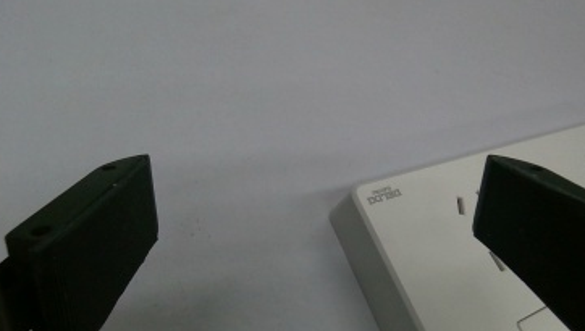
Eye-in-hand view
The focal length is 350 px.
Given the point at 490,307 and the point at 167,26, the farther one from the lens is the point at 167,26.
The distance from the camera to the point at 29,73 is 157mm.
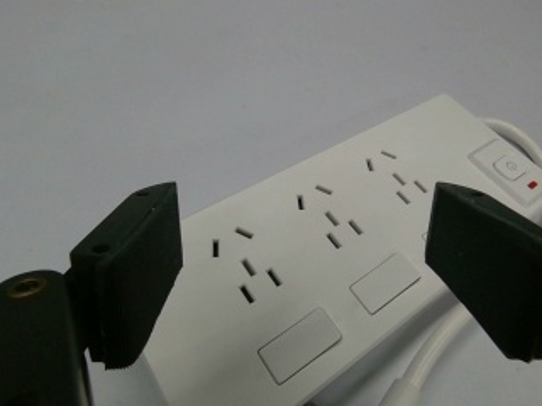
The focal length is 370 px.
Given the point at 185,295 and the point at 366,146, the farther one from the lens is the point at 366,146.
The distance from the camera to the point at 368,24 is 298mm.
